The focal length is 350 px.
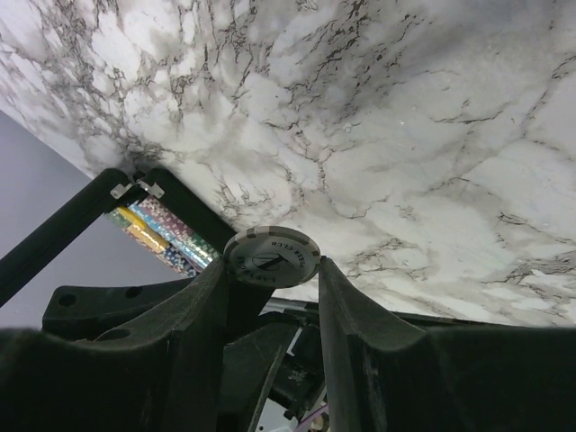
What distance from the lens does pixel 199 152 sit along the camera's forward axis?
0.33 meters

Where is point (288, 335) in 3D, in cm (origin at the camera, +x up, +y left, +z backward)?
(-5.1, 0.1, -15.2)

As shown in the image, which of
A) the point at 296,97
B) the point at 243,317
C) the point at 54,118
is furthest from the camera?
the point at 54,118

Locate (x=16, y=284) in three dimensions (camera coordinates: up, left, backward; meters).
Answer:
(-0.060, 0.246, -0.314)

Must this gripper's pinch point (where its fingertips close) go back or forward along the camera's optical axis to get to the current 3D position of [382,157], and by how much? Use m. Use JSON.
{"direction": "forward", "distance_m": 0.057}

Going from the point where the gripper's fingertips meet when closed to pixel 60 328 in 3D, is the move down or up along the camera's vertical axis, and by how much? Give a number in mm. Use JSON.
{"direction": "down", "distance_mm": 35}

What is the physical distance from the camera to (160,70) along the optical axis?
253mm

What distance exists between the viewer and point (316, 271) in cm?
14.7

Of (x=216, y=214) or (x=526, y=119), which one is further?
(x=216, y=214)

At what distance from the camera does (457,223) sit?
0.22 metres

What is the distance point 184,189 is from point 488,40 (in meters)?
0.35

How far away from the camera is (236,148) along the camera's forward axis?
0.28 m

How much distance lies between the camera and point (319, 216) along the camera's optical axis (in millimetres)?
303

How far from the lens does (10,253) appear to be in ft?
1.04

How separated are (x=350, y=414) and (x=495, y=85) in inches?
5.33

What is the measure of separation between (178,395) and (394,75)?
15.2cm

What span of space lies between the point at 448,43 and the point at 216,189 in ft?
0.91

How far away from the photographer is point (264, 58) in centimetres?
19.3

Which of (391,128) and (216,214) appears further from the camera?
(216,214)

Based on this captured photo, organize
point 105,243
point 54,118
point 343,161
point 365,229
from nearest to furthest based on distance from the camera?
point 343,161 < point 365,229 < point 54,118 < point 105,243

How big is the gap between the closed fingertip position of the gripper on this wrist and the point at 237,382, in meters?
0.06

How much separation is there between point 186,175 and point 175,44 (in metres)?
0.18

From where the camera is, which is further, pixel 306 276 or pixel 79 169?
pixel 79 169

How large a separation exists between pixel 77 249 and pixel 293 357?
1.505 ft

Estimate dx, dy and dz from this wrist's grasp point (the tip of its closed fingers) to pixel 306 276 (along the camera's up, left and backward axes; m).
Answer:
(-0.005, -0.013, -0.002)

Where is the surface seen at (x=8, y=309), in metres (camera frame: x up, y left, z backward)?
(-0.160, 0.494, -0.612)

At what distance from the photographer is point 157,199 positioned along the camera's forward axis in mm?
394
